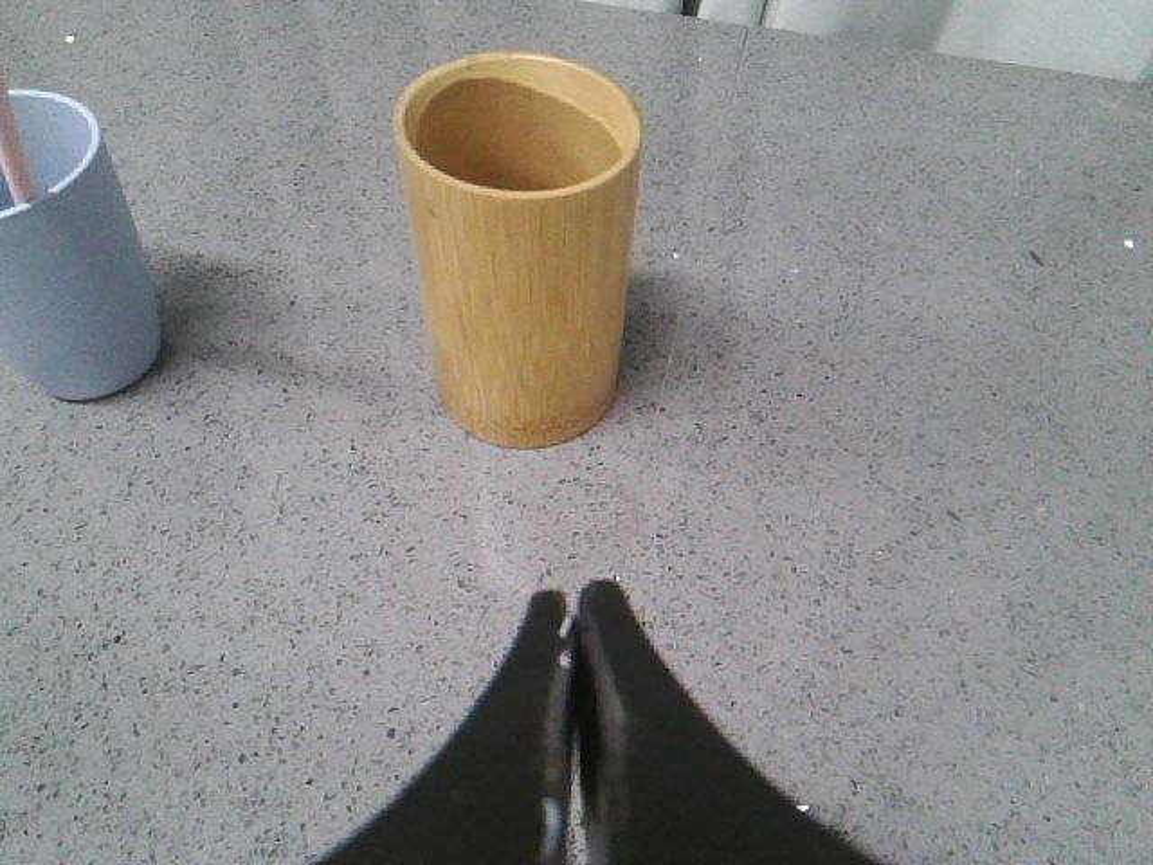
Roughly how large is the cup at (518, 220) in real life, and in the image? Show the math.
True size ≈ 14.7 cm
Edges: (518, 53), (518, 446)
Apparent size = 446 - 53 = 393 px
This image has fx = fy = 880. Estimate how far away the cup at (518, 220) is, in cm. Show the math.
Distance = focal length * true size / apparent size = 880 * 14.7 / 393 = 32.9 cm
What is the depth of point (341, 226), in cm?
44.9
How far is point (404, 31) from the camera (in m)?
0.567
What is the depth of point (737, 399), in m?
0.387
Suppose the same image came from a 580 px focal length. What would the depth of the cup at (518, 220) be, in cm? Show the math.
Distance = focal length * true size / apparent size = 580 * 14.7 / 393 = 21.7 cm
